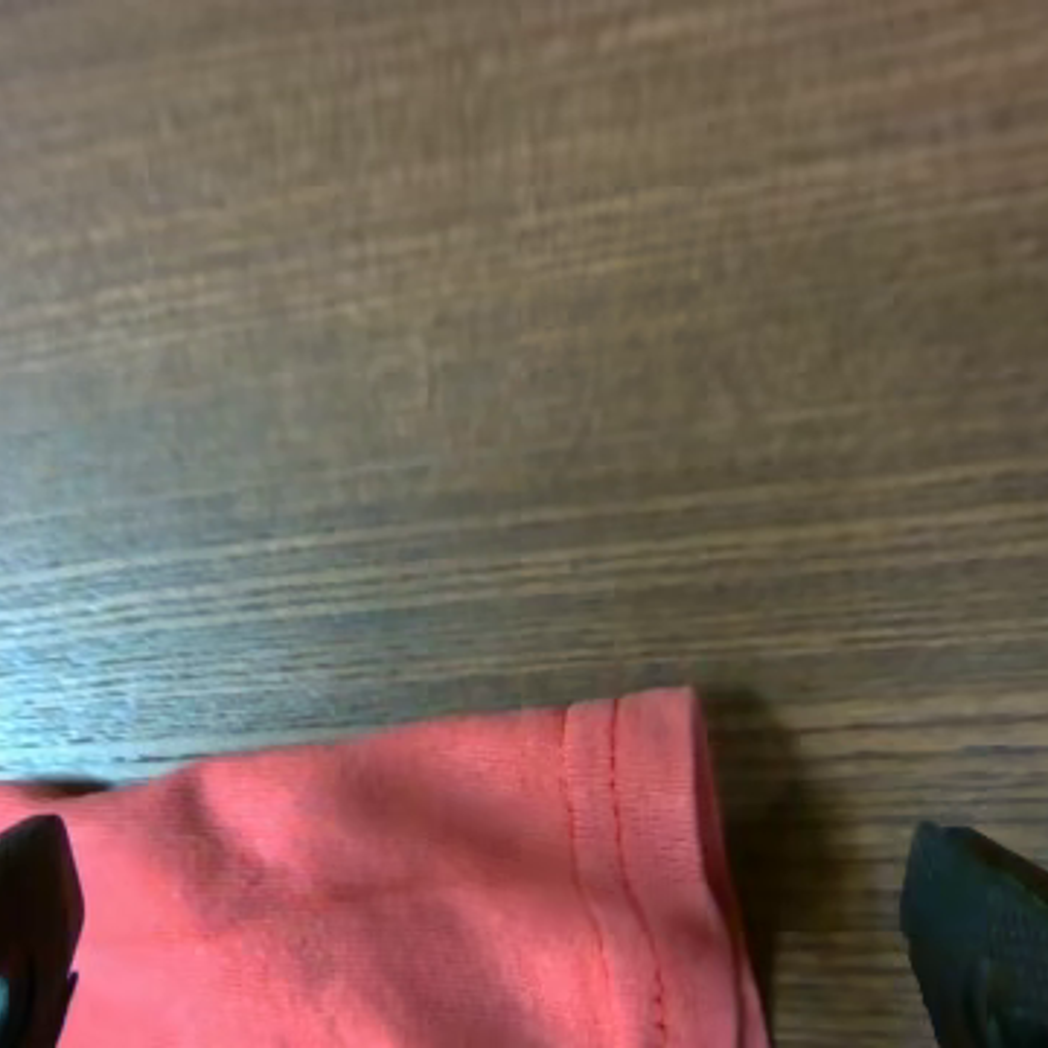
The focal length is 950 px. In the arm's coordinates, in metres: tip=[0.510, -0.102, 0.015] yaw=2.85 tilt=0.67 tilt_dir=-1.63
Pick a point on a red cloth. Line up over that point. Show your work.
Red cloth: pixel (441, 883)
Where the gripper would land: (543, 843)
Error right in the picture ~ -0.013 m
Error up in the picture ~ -0.005 m
Picture right, in the arm's axes = (cos(yaw), sin(yaw)) = (cos(2.85), sin(2.85)) = (-0.958, 0.287)
Picture up, in the arm's axes = (-sin(yaw), cos(yaw)) = (-0.287, -0.958)
Move = error right * picture right + error up * picture up = -0.013 * (-0.958, 0.287) + (-0.005) * (-0.287, -0.958) = (0.014, 0.001) m
New position = tip + move = (0.510, -0.102) + (0.014, 0.001) = (0.524, -0.101) m
Distance to move = sqrt(0.014**2 + 0.001**2) = 0.014 m
Already lined up (within 0.02 m)? 0.014 < 0.02, so yes
